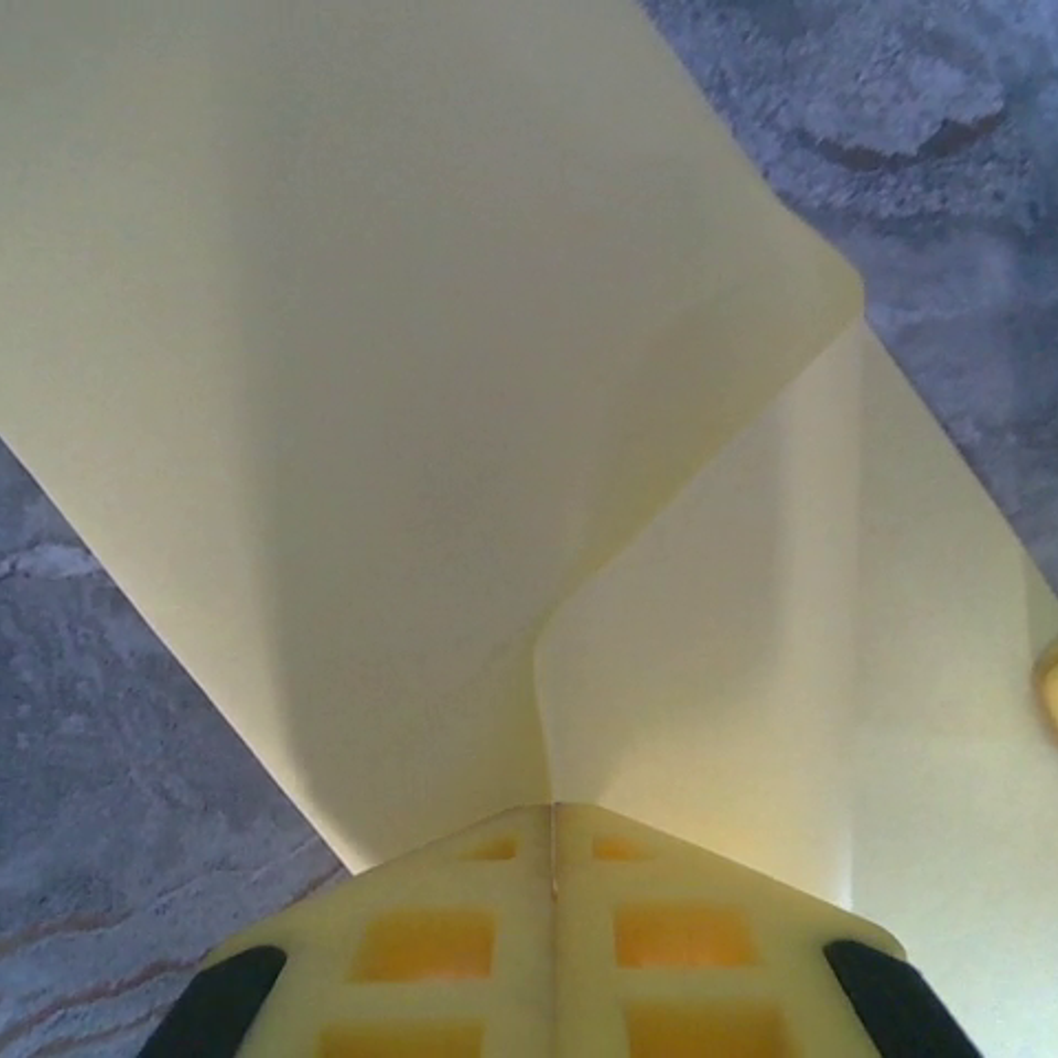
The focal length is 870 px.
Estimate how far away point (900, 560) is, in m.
0.119
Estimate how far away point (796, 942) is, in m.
0.063
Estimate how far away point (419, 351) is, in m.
0.102
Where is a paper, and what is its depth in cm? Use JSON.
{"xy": [364, 314], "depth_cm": 10.0}
